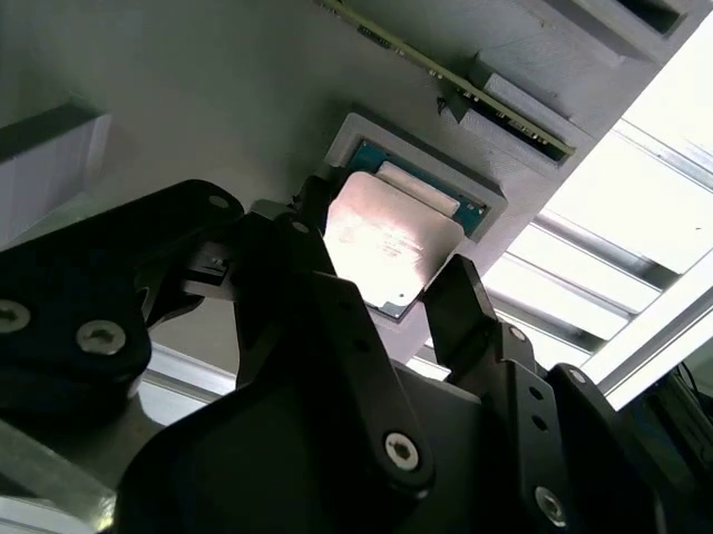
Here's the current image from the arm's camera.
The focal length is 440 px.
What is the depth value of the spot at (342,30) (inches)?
I'd estimate 5.0 inches.
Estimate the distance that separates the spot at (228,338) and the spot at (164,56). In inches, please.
I'd say 4.5 inches.
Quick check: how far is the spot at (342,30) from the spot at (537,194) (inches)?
Estimated: 3.2 inches.
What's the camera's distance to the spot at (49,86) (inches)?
The spot at (49,86) sits about 5.4 inches away.
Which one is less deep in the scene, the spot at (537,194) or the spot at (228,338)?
Pretty sure it's the spot at (537,194).
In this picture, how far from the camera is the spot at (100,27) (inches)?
5.1 inches, roughly.
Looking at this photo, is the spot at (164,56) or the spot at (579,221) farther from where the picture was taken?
That would be the spot at (579,221).
